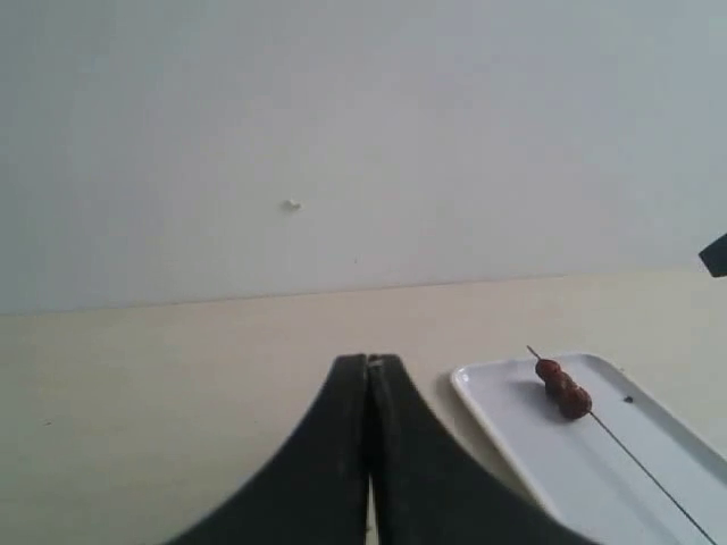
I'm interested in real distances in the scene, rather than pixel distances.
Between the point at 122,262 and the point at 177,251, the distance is 6.2 cm.
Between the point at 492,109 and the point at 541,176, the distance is 13.6 cm.
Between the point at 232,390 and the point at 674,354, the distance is 51.8 cm.
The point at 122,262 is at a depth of 64.7 cm.
